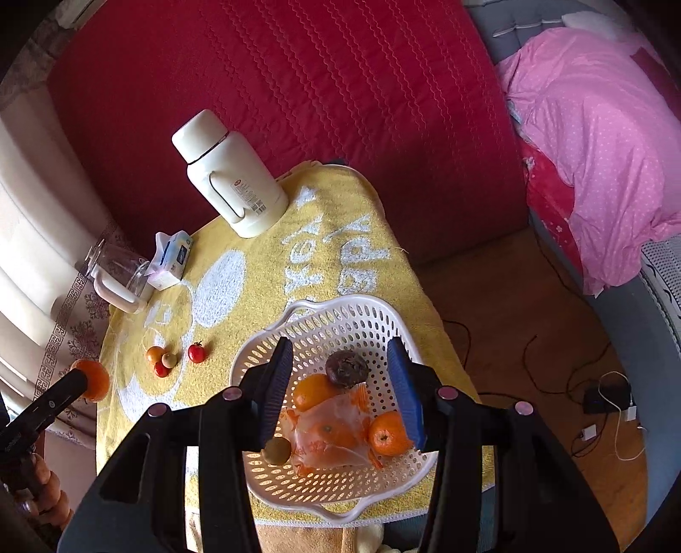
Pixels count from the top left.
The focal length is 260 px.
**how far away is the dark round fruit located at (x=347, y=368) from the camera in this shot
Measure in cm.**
22.5cm

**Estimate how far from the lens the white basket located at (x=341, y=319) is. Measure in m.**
0.235m

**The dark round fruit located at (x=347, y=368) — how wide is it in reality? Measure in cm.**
3.7cm

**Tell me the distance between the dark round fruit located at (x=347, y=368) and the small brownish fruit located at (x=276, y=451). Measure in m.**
0.100m

